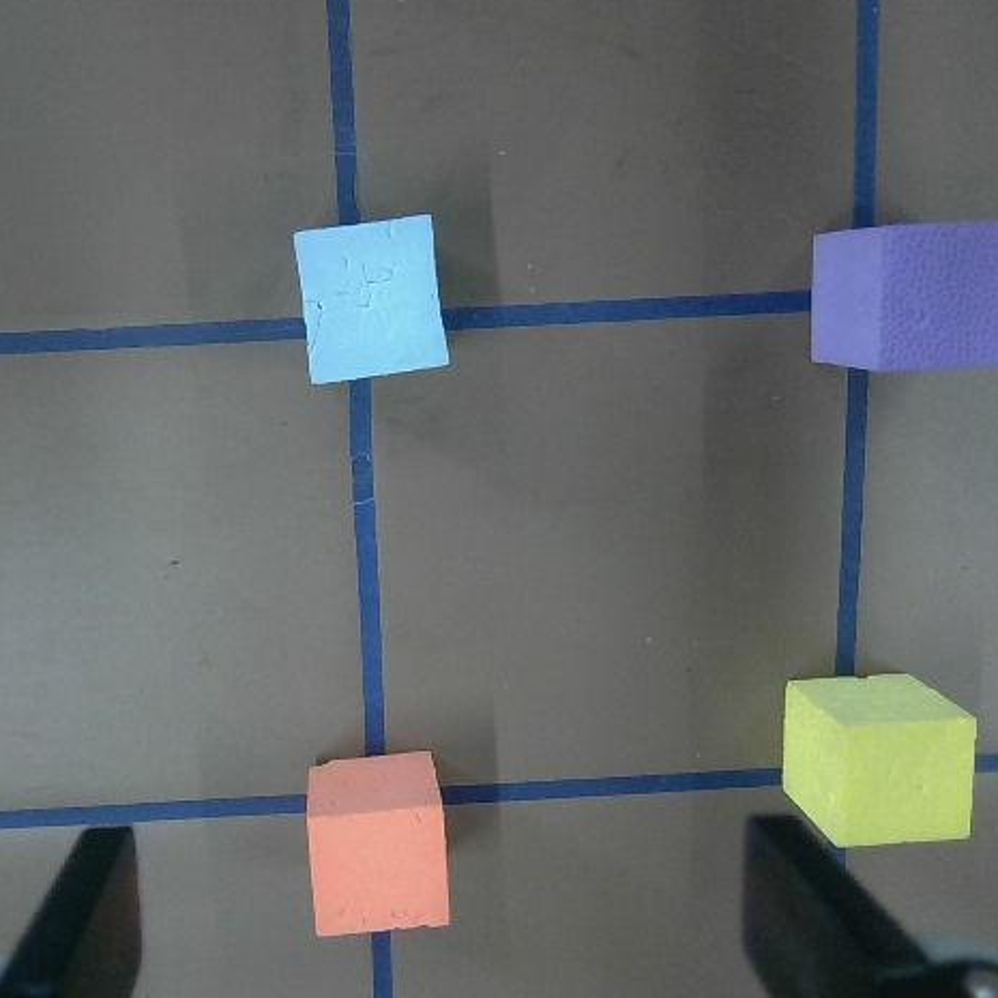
How wide is the orange cube @ (378, 831) where the fingers would close on it in inches?
=> 2.4 in
the depth at the orange cube @ (378, 831) in inches?
=> 17.6 in
